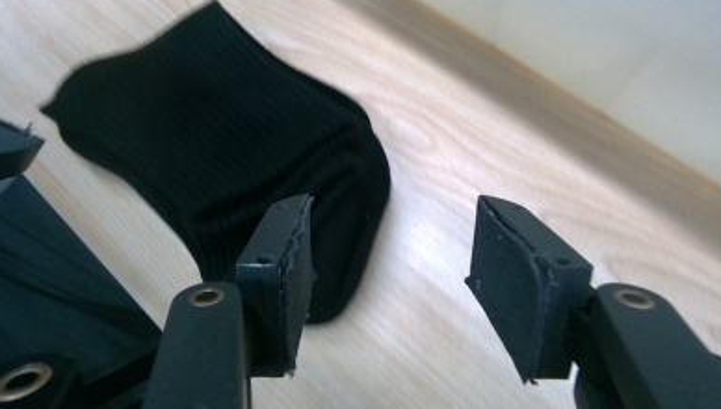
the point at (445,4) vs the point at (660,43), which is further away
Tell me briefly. It's the point at (445,4).
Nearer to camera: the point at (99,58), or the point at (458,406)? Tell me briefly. I'd say the point at (458,406).
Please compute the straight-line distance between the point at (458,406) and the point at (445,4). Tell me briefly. Somewhere around 17.2 centimeters.
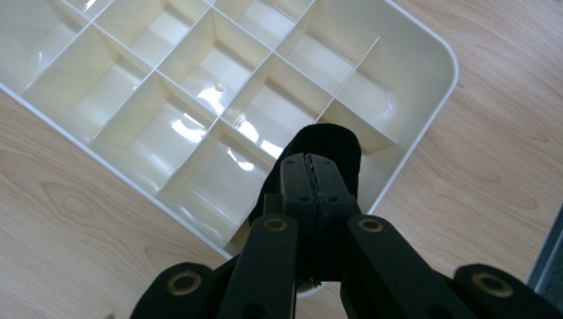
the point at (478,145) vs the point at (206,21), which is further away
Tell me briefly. It's the point at (478,145).
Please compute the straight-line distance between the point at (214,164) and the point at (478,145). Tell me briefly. Somewhere around 24.6 centimeters.
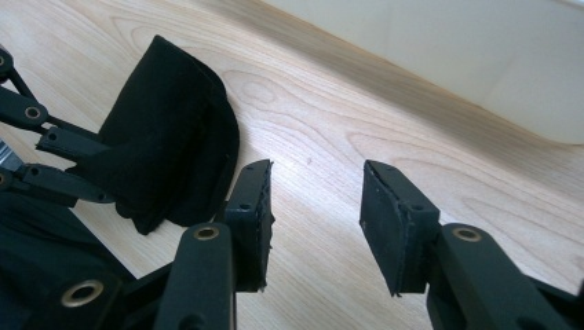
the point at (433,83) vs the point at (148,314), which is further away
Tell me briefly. It's the point at (433,83).
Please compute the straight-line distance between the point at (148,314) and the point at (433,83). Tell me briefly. Somewhere around 17.4 centimeters.
